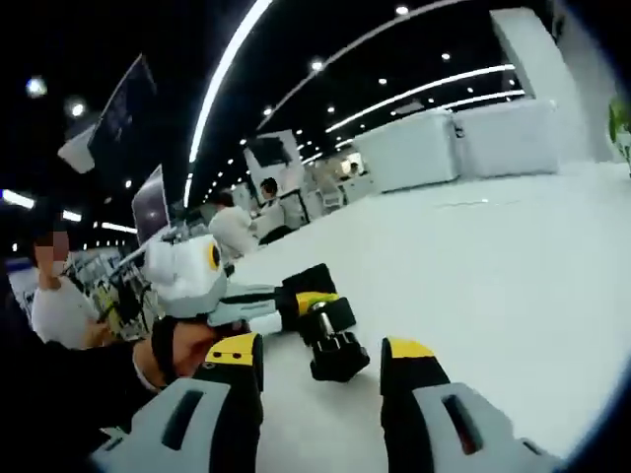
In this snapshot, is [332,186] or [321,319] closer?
[321,319]

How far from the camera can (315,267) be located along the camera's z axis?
0.705 ft

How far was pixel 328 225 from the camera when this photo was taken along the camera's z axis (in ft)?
2.158

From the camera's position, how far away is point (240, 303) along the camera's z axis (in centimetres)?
18.8

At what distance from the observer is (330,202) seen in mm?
3532

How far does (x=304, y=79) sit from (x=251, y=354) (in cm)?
393.1

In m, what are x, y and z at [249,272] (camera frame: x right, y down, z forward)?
(-0.176, 0.083, 0.463)

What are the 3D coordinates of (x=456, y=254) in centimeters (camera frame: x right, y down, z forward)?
(16.7, 2.2, 22.5)

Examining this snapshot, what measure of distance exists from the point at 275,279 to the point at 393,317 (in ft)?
0.813

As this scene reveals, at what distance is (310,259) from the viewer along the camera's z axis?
1.338 feet

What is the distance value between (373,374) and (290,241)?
1.723ft

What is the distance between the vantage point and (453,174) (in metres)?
0.639

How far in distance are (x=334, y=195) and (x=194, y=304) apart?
335.8cm

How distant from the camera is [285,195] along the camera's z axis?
1.936 metres

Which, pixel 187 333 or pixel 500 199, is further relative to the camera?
pixel 500 199

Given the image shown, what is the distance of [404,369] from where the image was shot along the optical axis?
68mm

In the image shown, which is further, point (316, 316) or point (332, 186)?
point (332, 186)

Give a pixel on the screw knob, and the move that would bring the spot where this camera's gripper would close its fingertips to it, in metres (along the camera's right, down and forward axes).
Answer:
(339, 356), offset (-0.003, 0.015, -0.020)
